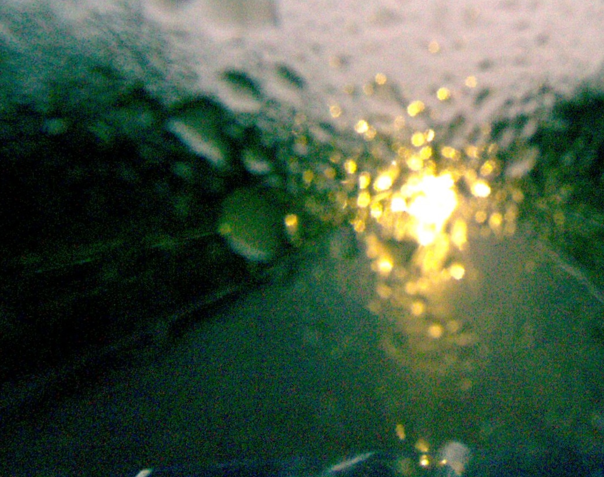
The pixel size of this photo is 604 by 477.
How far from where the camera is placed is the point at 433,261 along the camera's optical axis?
10.4 m

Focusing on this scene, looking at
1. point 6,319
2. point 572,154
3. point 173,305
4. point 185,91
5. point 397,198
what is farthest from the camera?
point 185,91

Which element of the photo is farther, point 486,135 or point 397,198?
point 486,135

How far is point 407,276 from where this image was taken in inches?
352

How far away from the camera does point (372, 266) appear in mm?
10268

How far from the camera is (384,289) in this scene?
818cm

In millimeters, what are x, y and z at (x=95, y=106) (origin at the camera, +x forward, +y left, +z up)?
(28051, 9166, 6290)

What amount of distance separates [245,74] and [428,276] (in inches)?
1361

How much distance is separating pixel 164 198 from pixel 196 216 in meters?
1.48

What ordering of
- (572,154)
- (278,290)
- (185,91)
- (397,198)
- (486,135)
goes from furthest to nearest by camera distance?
(486,135)
(185,91)
(397,198)
(572,154)
(278,290)

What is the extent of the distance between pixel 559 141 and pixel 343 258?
33653 mm

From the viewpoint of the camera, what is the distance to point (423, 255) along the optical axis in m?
11.2

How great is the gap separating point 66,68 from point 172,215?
34.6 feet

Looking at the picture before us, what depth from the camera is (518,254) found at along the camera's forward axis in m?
10.2

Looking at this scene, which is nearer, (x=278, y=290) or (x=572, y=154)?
(x=278, y=290)

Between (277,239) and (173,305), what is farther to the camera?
(277,239)

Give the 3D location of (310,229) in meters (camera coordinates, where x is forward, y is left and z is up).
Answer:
(16.59, -0.33, 0.26)

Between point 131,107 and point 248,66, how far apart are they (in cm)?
1629

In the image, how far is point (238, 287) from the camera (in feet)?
31.2

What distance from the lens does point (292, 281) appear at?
30.8ft

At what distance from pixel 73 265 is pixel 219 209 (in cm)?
1856

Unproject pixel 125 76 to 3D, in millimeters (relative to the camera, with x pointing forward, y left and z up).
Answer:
(25177, 7199, 7014)

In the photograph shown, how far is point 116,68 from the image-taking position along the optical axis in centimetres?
2551
